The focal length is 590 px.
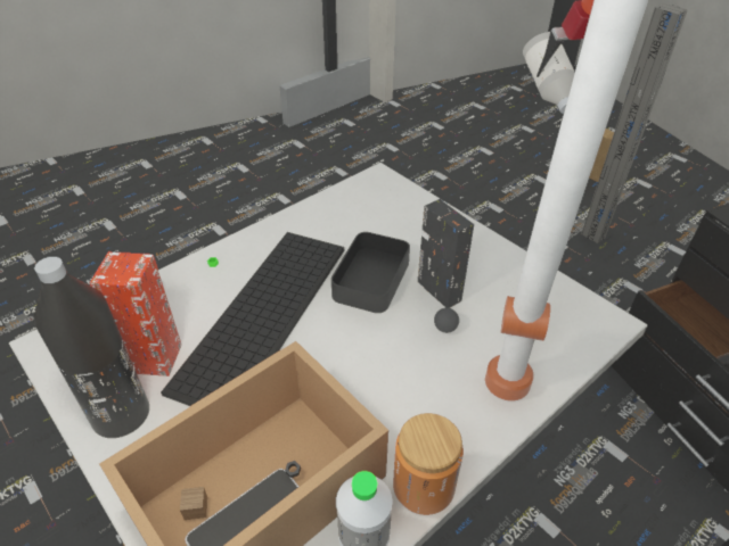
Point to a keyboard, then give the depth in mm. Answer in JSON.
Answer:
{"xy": [256, 317], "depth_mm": 1050}

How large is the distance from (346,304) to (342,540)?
44.0 cm

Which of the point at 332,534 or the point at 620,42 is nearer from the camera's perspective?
the point at 620,42

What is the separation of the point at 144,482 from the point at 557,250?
0.61 metres

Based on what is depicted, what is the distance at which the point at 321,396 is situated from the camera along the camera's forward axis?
0.86 metres

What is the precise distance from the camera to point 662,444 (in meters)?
1.69

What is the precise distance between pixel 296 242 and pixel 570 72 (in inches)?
23.69

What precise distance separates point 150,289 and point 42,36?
2134mm

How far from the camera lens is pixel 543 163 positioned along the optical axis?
2767 millimetres

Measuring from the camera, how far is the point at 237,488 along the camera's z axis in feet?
2.72

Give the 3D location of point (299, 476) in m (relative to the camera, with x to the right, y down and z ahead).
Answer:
(-0.093, 0.288, 0.843)

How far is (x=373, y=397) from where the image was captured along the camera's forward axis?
37.19 inches

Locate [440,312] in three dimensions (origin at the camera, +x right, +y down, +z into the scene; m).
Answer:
(0.131, 0.068, 1.026)

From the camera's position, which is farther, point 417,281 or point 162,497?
point 417,281

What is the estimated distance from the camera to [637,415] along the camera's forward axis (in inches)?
69.39

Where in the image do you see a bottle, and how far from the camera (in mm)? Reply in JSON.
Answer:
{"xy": [363, 511], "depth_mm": 693}

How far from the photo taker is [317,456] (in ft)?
2.84

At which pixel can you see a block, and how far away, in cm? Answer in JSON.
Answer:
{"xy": [194, 503], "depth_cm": 78.3}

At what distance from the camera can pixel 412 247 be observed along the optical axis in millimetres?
1214
